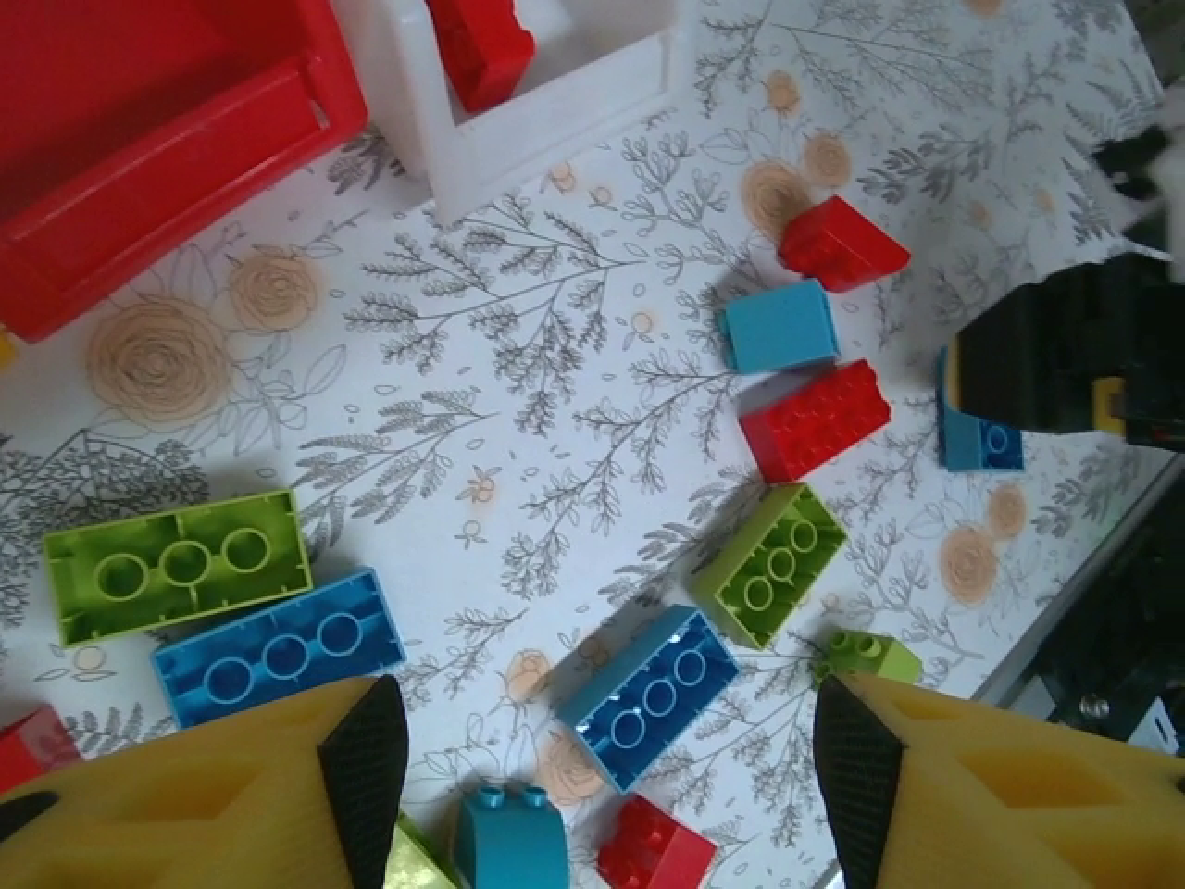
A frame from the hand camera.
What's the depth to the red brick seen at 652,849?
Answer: 9.7 in
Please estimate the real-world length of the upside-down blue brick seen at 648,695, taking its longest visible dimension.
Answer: 2.5 in
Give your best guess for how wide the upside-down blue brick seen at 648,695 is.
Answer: 1.4 in
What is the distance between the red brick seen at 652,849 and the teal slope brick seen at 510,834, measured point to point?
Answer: 2.0 in
